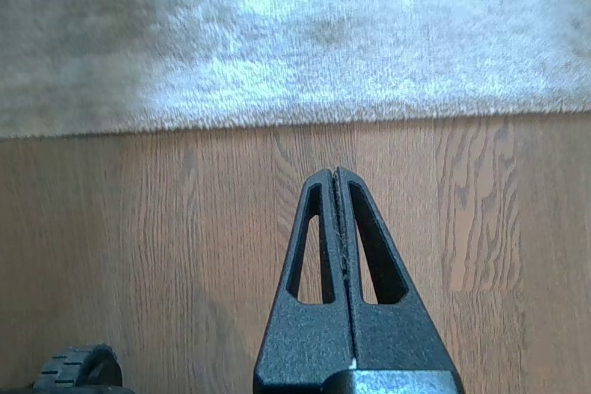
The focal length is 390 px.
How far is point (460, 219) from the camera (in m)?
0.589
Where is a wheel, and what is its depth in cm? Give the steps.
Location: (85, 366)
Opposite edges: (42, 367), (118, 365)
Size in the image = sqrt((118 - 42)**2 + (367 - 365)**2) = 76 px
True size ~ 9.8 cm
Distance = focal length * true size / size in the image = 390 * 9.8 / 76 = 50.3 cm
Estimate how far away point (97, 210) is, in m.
0.608
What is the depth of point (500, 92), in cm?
59.0
